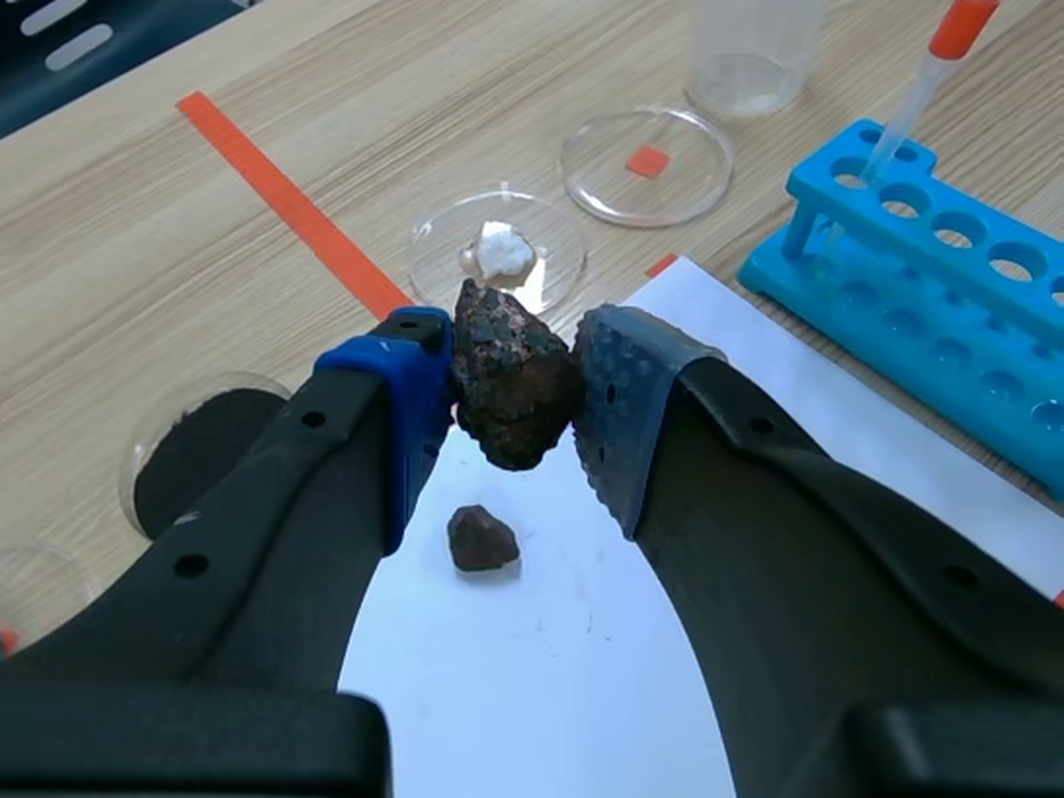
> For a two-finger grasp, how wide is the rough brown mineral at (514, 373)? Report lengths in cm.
Roughly 2.6 centimeters
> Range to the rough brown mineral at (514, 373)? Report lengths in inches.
Roughly 5.4 inches
